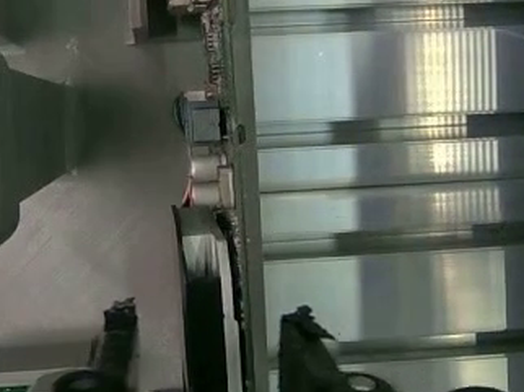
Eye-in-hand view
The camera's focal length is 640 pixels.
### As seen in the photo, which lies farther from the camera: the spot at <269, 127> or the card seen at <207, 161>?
It would be the spot at <269, 127>.

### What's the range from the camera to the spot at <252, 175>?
0.225m or so.

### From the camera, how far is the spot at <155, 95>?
0.214m, roughly.

